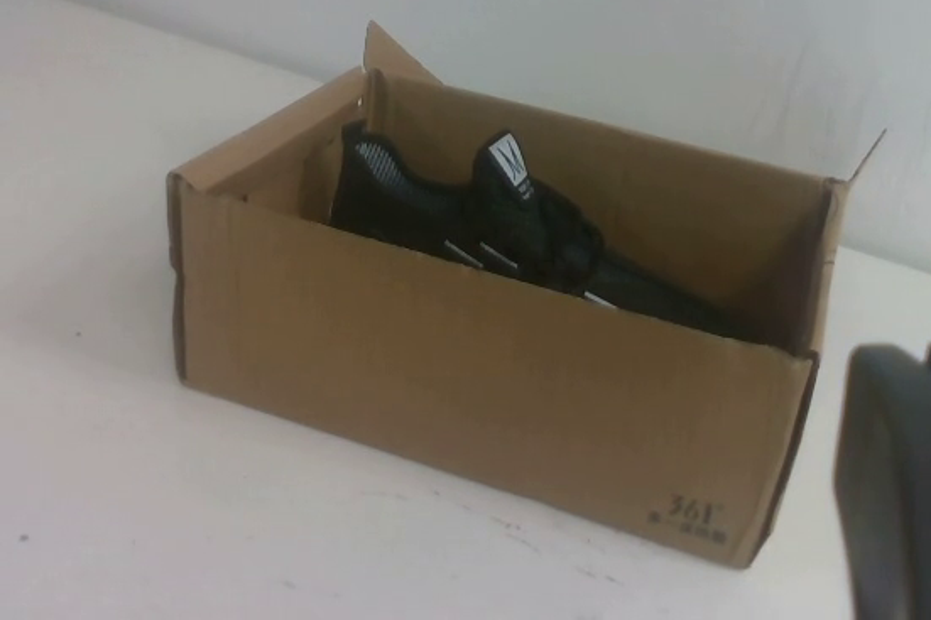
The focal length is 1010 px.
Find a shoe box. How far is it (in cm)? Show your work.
Pixel: (475, 386)
Edge pixels: (167, 195), (818, 365)
Size in pixels = √((818 - 167)² + (365 - 195)²) = 673 px
Real size ≈ 31.5 cm
Depth = focal length × real size / size in pixels = 1010 × 31.5 / 673 = 47.3 cm
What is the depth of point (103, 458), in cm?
50.0
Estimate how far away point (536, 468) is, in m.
0.498
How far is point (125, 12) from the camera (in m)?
1.073
